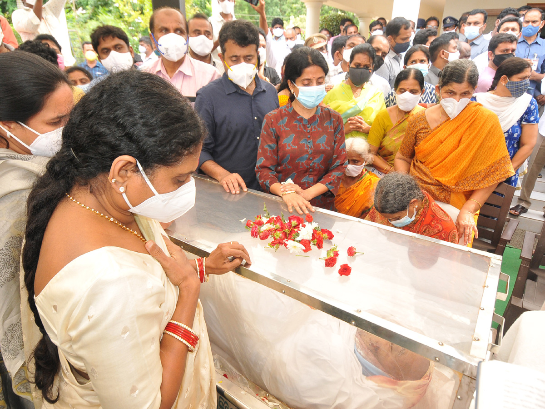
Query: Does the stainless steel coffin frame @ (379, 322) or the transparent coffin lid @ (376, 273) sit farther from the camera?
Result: The transparent coffin lid.
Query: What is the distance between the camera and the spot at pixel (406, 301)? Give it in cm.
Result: 124.0 centimeters.
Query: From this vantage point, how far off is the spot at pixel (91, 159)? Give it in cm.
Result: 97.4 centimeters.
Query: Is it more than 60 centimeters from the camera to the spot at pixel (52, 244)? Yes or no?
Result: Yes.
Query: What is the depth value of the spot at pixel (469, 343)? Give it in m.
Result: 1.067 meters.
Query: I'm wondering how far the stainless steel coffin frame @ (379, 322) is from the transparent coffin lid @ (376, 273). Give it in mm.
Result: 286 millimeters.
